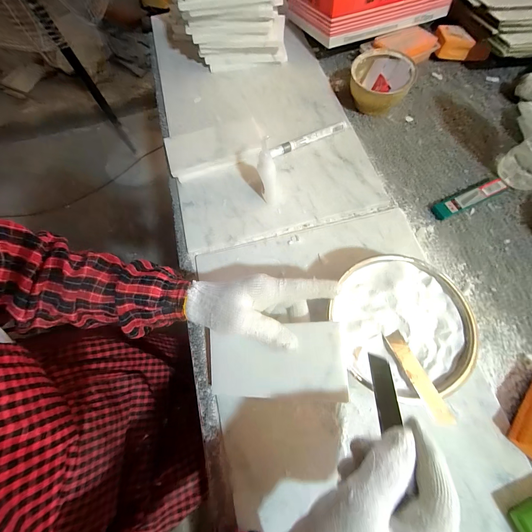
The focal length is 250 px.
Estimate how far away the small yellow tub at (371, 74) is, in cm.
42.6
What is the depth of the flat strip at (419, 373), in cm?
25.2
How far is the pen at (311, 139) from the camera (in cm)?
40.7
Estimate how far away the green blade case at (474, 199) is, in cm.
36.9
